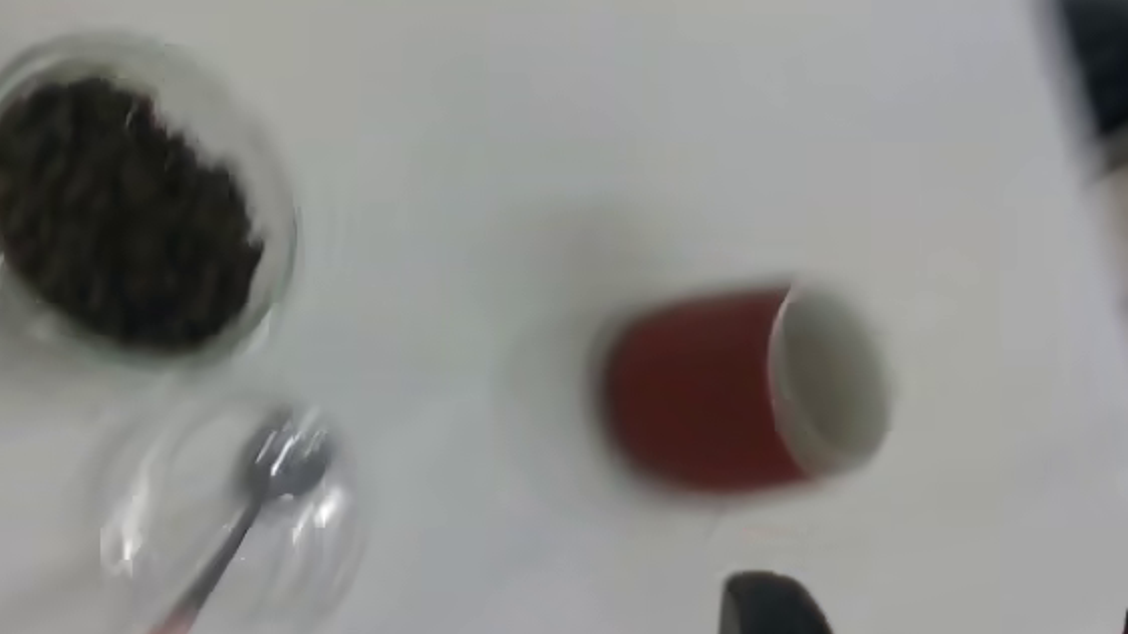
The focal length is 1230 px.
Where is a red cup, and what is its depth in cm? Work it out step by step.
Pixel: (751, 388)
Edges: (605, 412), (883, 369)
Size in the image = √((883 − 605)² + (412 − 369)²) = 281 px
Real size ≈ 11.0 cm
Depth = focal length × real size ÷ size in the image = 1230 × 11.0 ÷ 281 = 48.1 cm
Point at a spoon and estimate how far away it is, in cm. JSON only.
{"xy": [292, 452], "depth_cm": 40.6}
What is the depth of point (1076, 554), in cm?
76.8
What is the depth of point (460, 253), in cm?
47.0
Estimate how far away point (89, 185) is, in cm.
29.9
